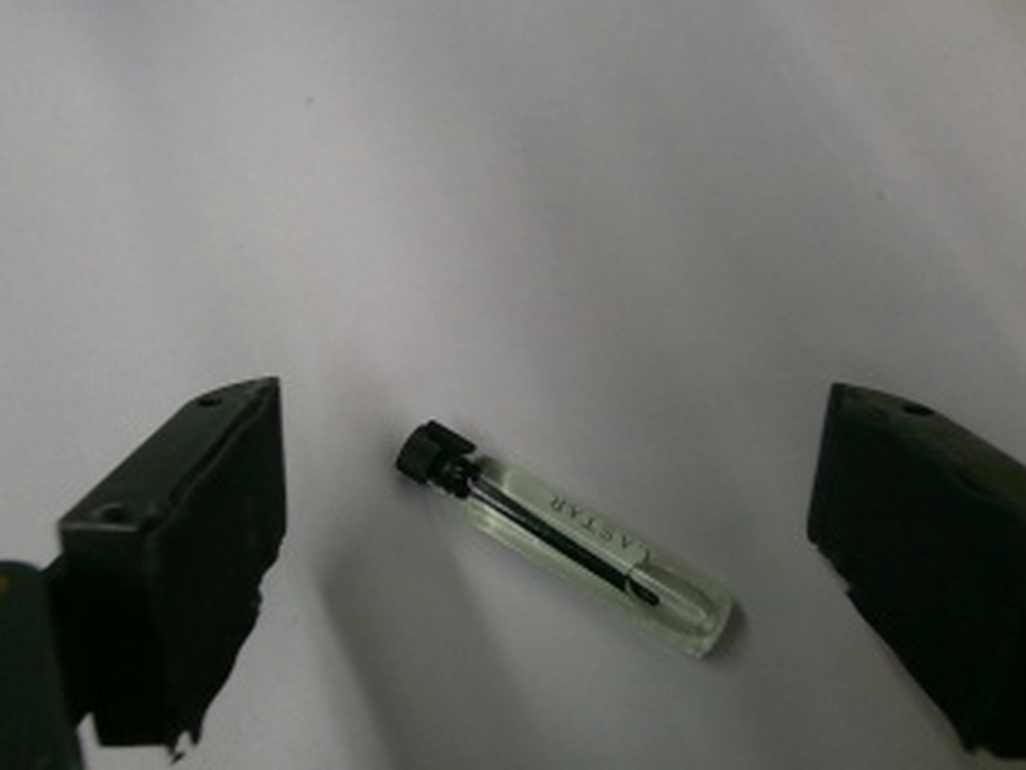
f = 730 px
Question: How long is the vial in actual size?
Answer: about 0.052 meters

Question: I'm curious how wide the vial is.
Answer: about 0.010 meters

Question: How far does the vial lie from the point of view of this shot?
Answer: about 0.106 meters

